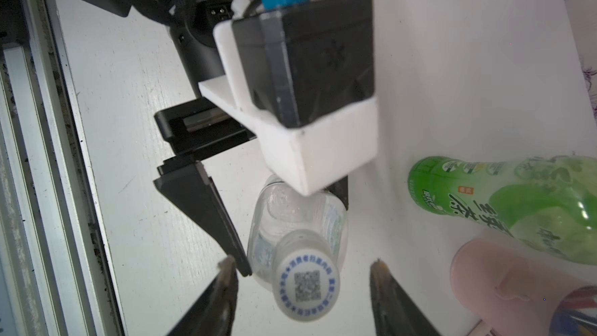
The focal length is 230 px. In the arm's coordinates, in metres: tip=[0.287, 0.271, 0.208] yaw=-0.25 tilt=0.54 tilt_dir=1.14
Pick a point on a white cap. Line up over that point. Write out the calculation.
White cap: pixel (305, 284)
Where the gripper would land: (302, 275)
Gap right in the image ≈ 0.002 m
Gap up in the image ≈ -0.004 m
Image right, in the arm's axes = (cos(yaw), sin(yaw)) = (cos(-0.25), sin(-0.25)) = (0.969, -0.247)
Image up, in the arm's axes = (-sin(yaw), cos(yaw)) = (0.247, 0.969)
Move = gap right × image right + gap up × image up = 0.002 × (0.969, -0.247) + (-0.004) × (0.247, 0.969) = (0.001, -0.004) m
New position = tip + move = (0.287, 0.271) + (0.001, -0.004) = (0.288, 0.267) m
Distance to move = √(0.001² + (-0.004)²) = 0.004 m
Lined up before the move (within 0.02 m)? 0.004 < 0.02, so yes
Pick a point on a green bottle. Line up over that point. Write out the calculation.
Green bottle: pixel (520, 204)
Where the gripper would land: (302, 275)
Gap right in the image ≈ 0.165 m
Gap up in the image ≈ 0.017 m
Image right, in the arm's axes = (cos(yaw), sin(yaw)) = (cos(-0.25), sin(-0.25)) = (0.969, -0.247)
Image up, in the arm's axes = (-sin(yaw), cos(yaw)) = (0.247, 0.969)
Move = gap right × image right + gap up × image up = 0.165 × (0.969, -0.247) + 0.017 × (0.247, 0.969) = (0.164, -0.024) m
New position = tip + move = (0.287, 0.271) + (0.164, -0.024) = (0.451, 0.247) m
Distance to move = √(0.164² + (-0.024)²) = 0.166 m
Lined up before the move (within 0.02 m)? 0.166 ≥ 0.02, so no
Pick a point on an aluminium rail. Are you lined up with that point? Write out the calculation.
Aluminium rail: pixel (45, 190)
Where the gripper would land: (302, 275)
Gap right in the image ≈ -0.286 m
Gap up in the image ≈ 0.010 m
Image right, in the arm's axes = (cos(yaw), sin(yaw)) = (cos(-0.25), sin(-0.25)) = (0.969, -0.247)
Image up, in the arm's axes = (-sin(yaw), cos(yaw)) = (0.247, 0.969)
Move = gap right × image right + gap up × image up = -0.286 × (0.969, -0.247) + 0.010 × (0.247, 0.969) = (-0.275, 0.080) m
New position = tip + move = (0.287, 0.271) + (-0.275, 0.080) = (0.012, 0.351) m
Distance to move = √((-0.275)² + 0.080²) = 0.286 m
Lined up (within 0.02 m)? 0.286 ≥ 0.02, so no
